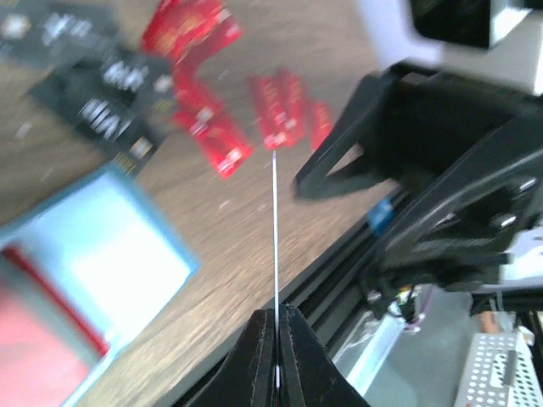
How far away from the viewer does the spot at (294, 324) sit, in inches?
3.2 inches
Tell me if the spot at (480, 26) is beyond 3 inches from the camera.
yep
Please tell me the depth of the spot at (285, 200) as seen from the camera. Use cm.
37.0 centimeters
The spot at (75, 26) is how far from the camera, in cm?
24.1 centimeters
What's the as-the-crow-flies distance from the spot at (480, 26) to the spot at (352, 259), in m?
0.341 meters
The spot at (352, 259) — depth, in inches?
17.5 inches
